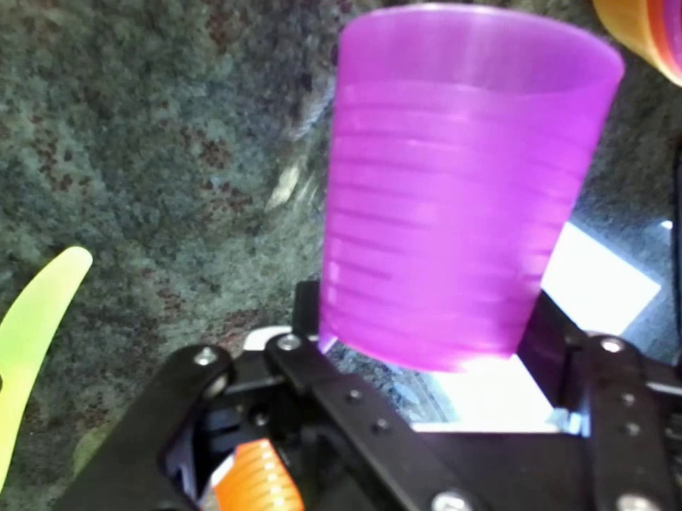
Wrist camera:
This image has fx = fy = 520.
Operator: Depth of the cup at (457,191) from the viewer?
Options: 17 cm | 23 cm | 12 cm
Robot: 12 cm
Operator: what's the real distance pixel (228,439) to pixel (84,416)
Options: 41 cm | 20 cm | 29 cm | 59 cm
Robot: 20 cm
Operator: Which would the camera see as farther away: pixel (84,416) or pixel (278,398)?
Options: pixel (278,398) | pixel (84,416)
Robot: pixel (84,416)
